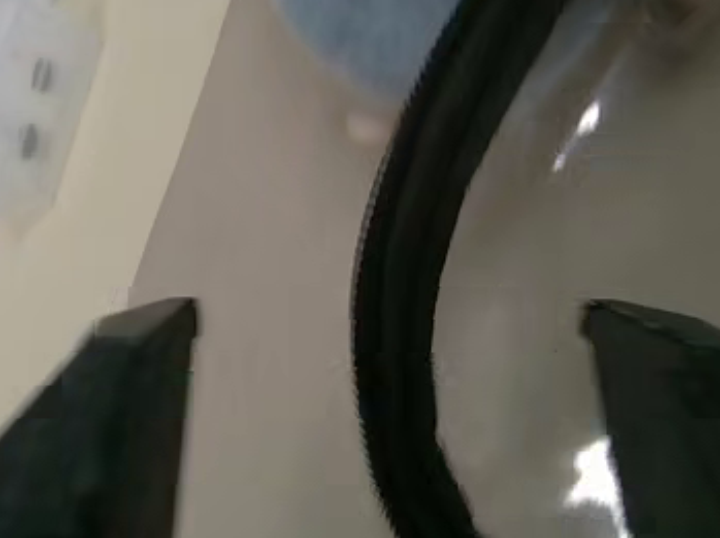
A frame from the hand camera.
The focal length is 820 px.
(1) How far back from the lens is the surface at [657, 359]?
Solution: Approximately 8.6 centimetres.
(2) Could you estimate how far the surface at [157, 242] is from the camera?
Solution: Approximately 34.0 centimetres.
(3) Which object, the surface at [13, 198] or the surface at [178, 435], has more distance to the camera?
Solution: The surface at [13, 198].
